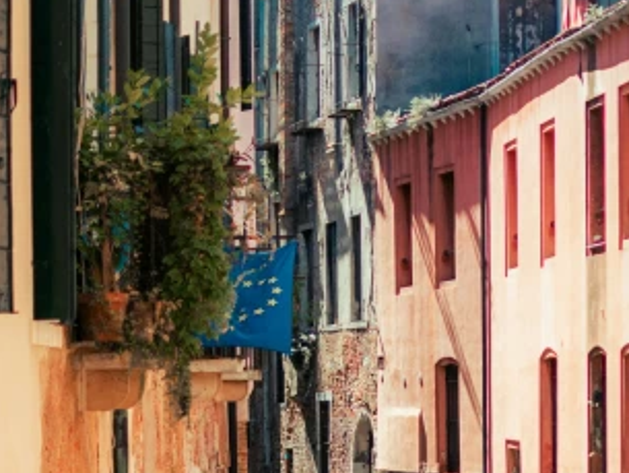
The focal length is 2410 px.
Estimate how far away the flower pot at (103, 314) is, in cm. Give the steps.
Opposite edges: (103, 290), (103, 344)
Physical size ≈ 24.7 cm
Size in pixels = 344 − 290 = 54 px
Distance from the camera = focal length × physical size / size in pixels = 2410 × 24.7 / 54 = 1102.4 cm
